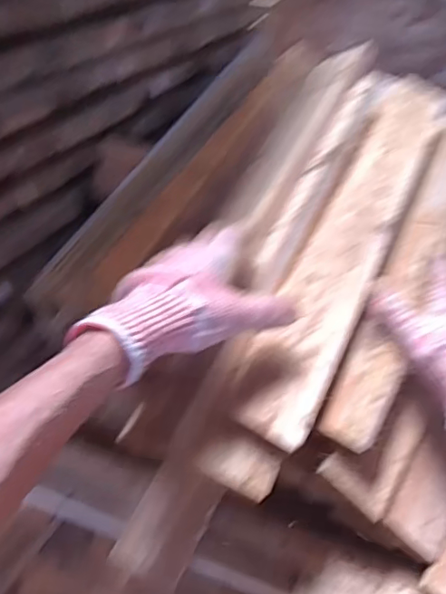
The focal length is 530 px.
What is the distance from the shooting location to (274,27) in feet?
4.077

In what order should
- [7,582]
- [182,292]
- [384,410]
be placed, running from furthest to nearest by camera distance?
[7,582] → [384,410] → [182,292]

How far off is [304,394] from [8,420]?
22.1 cm

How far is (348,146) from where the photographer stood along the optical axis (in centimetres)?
58.4

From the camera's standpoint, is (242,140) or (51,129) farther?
(242,140)

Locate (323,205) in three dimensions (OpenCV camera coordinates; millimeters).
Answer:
(99, -91, 536)

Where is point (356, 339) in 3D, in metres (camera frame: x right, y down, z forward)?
(0.117, 0.037, 0.472)

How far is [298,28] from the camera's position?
125.6 cm

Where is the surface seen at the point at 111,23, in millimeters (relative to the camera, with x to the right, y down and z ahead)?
(-119, -289, 566)

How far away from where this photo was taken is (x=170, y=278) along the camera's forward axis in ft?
1.207

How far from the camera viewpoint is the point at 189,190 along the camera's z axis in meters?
0.556

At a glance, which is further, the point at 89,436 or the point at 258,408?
the point at 89,436

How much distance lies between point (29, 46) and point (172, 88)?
0.235 meters

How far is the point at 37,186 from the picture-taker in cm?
52.9

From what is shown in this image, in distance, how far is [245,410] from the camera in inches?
15.49

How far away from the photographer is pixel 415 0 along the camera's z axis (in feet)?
3.781

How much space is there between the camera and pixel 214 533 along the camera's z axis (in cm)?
49.0

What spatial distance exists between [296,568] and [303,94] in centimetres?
52.8

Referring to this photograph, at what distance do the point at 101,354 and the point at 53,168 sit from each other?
29.3 cm

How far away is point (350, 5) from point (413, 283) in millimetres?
938

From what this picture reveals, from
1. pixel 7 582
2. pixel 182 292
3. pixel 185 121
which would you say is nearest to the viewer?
pixel 182 292

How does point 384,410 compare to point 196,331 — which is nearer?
point 196,331

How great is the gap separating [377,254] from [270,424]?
0.682ft
